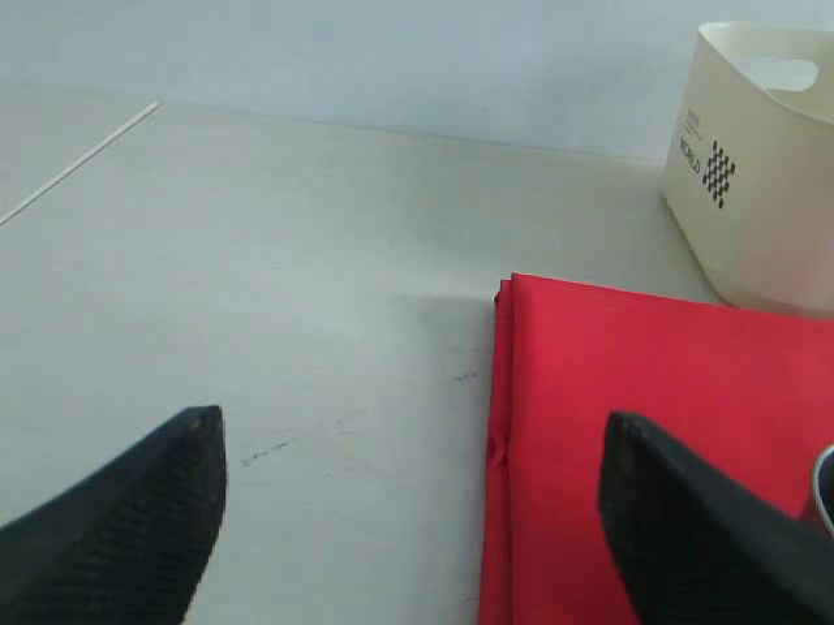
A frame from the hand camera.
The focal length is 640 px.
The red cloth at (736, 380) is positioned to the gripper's right.
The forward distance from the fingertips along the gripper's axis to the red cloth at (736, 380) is 8.5 inches.
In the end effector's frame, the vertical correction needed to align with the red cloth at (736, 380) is 4.1 inches down.
